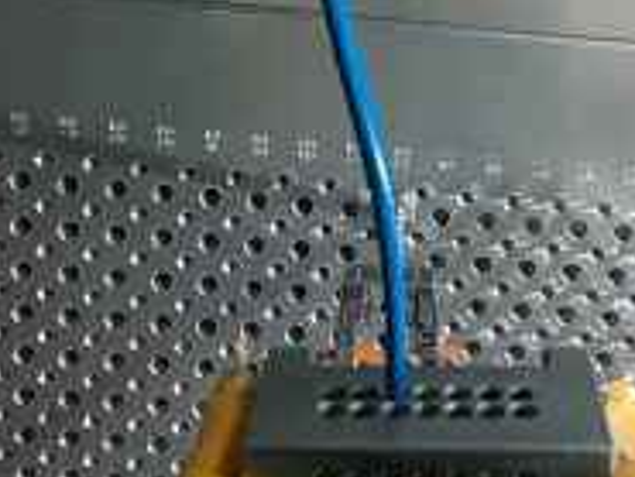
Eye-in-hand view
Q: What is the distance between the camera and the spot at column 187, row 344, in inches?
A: I'd say 18.7 in.
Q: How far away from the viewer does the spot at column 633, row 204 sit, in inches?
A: Close to 17.2 in.
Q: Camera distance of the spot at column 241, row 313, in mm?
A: It's about 464 mm away.
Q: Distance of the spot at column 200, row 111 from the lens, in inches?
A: About 17.3 in from the camera.
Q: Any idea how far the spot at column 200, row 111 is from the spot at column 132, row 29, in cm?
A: About 4.2 cm, straight-line.
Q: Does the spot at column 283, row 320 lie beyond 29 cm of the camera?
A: yes
